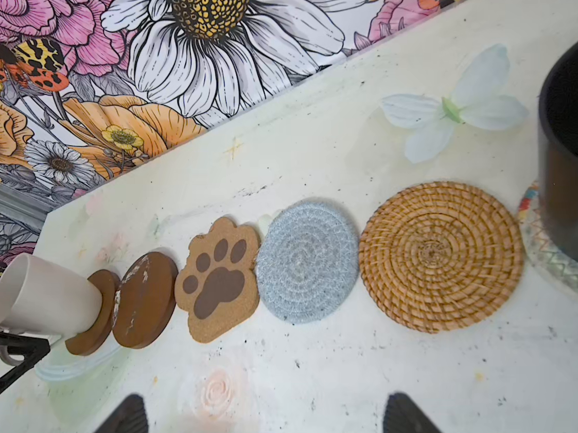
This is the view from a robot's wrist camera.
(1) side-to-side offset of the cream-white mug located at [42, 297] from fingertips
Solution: My estimate is 246 mm left.
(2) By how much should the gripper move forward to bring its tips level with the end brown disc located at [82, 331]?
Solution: Approx. 278 mm.
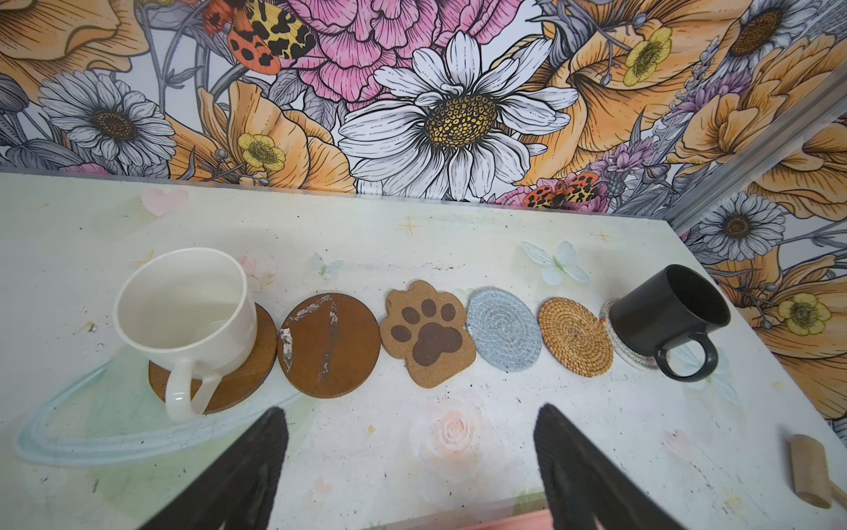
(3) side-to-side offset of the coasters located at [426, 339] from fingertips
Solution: My estimate is 20 mm right.
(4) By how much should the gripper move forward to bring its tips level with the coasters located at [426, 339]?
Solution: Approx. 216 mm.
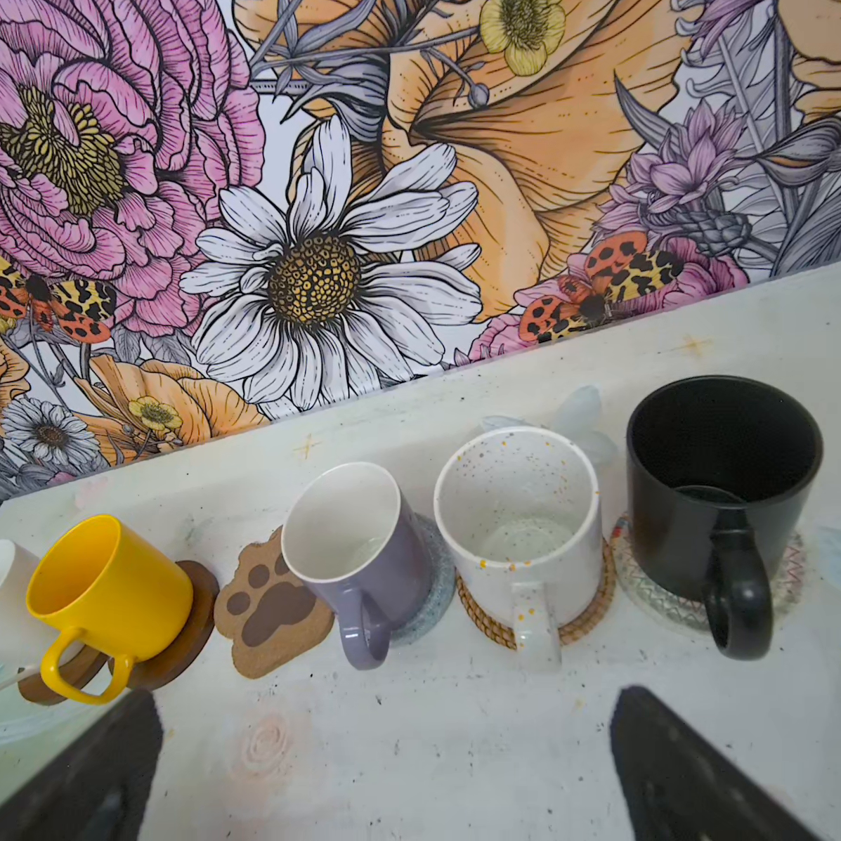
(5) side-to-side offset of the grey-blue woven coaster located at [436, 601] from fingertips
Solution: My estimate is 41 mm right.
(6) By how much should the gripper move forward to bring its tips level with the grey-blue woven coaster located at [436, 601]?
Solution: Approx. 199 mm.
